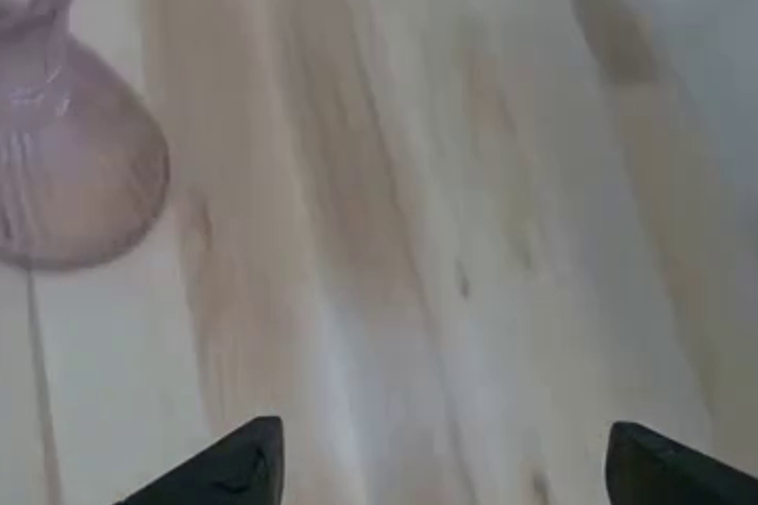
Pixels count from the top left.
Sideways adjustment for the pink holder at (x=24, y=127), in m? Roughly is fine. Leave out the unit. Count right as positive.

-0.10

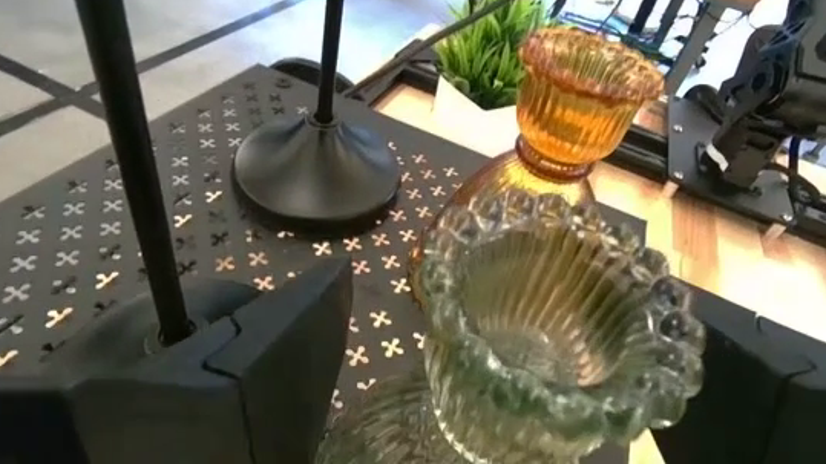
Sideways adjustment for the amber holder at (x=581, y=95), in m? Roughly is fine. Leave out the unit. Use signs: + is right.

0.03

